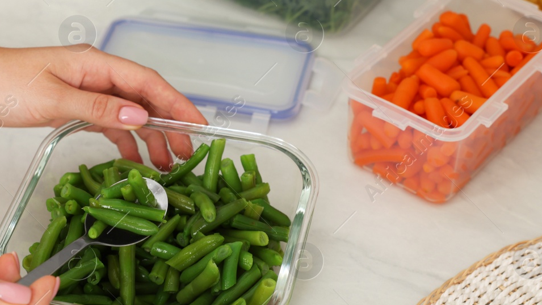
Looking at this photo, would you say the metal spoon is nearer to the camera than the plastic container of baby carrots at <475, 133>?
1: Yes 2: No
1
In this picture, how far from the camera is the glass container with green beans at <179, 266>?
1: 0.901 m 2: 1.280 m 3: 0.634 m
3
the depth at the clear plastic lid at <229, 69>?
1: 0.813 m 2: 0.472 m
1
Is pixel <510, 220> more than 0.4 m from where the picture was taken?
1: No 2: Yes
2
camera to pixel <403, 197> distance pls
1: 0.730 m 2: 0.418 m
1
